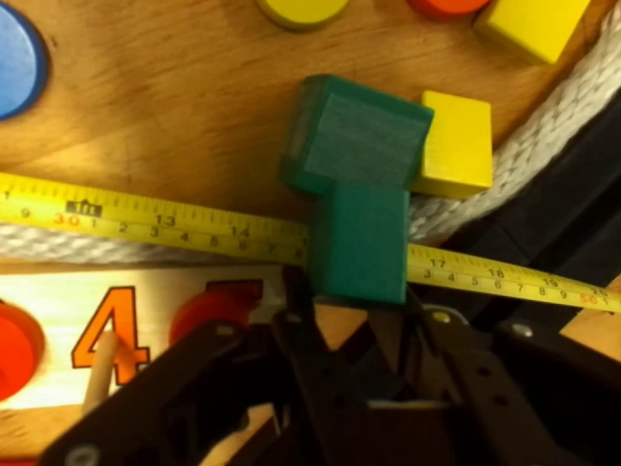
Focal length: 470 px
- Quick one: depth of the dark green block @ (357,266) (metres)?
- The dark green block @ (357,266) sits about 0.133 m away.
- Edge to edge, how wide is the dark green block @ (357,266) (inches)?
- The dark green block @ (357,266): about 1.2 in.
